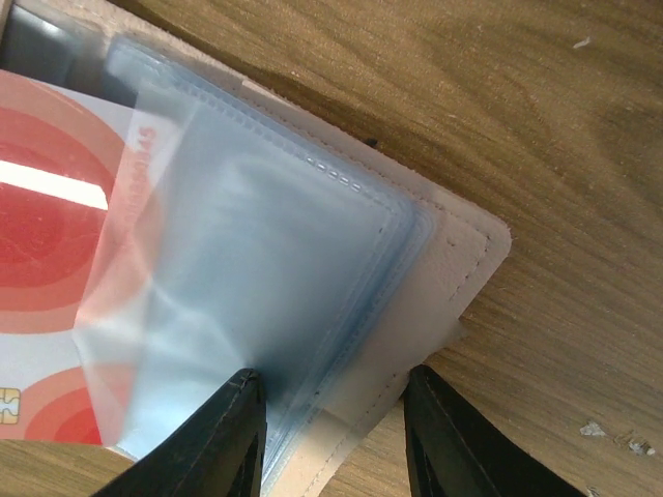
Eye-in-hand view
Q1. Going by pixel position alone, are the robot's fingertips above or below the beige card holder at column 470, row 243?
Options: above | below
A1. below

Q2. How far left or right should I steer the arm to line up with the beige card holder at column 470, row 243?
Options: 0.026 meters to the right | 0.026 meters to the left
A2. 0.026 meters to the right

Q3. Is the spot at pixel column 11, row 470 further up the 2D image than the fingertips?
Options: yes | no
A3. no

